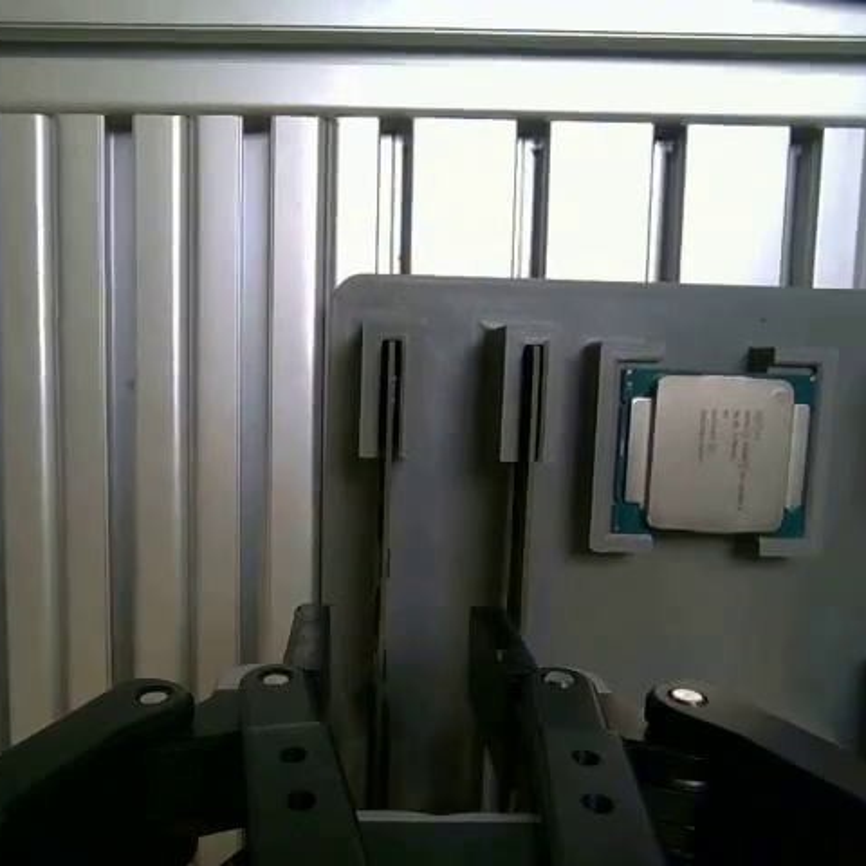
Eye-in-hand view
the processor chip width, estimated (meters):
0.038
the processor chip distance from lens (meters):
0.189
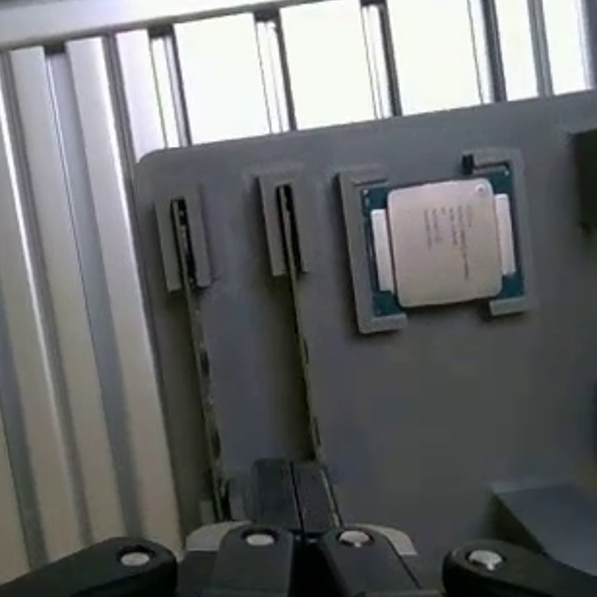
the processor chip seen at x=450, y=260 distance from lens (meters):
0.268
